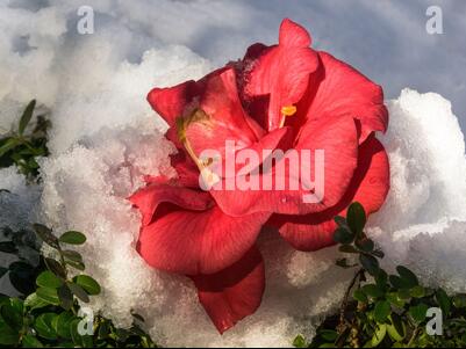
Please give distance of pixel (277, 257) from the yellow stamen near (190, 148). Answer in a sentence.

The direct distance between pixel (277, 257) and the yellow stamen near (190, 148) works out to 2.0 inches.

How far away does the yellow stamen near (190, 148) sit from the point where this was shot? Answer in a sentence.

The distance from the camera to the yellow stamen near (190, 148) is 15.6 inches.

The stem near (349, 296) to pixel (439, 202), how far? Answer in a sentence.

Measured point to point, the stem near (349, 296) and pixel (439, 202) are 2.5 inches apart.

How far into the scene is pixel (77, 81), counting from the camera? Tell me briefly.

The camera depth at pixel (77, 81) is 19.9 inches.

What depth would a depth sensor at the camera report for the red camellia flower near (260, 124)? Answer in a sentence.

The camera's distance to the red camellia flower near (260, 124) comes out to 16.1 inches.

